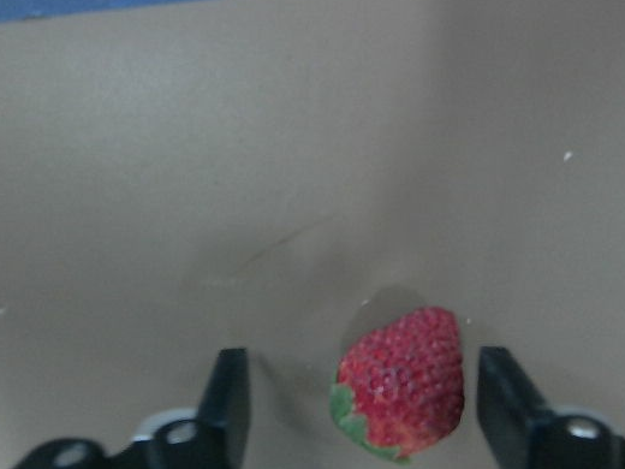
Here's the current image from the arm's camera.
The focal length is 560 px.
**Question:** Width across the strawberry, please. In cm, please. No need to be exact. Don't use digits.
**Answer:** three centimetres

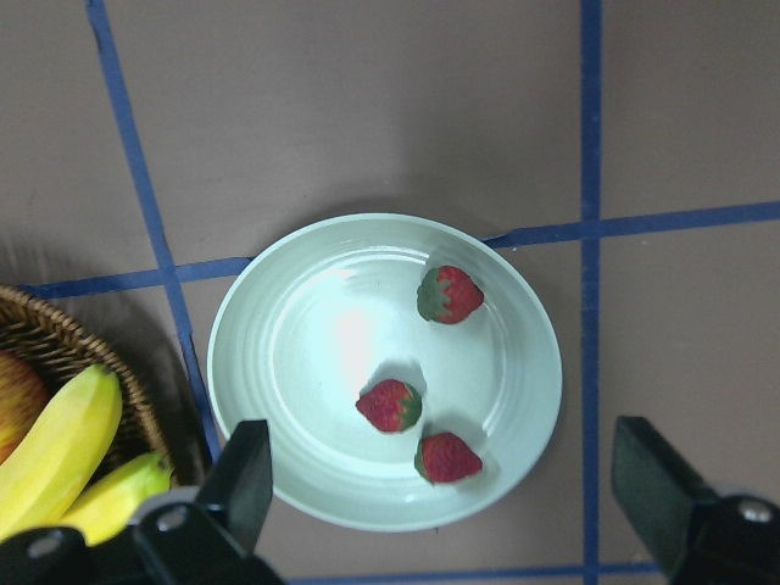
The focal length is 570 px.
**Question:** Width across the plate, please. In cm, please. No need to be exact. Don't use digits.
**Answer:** nineteen centimetres

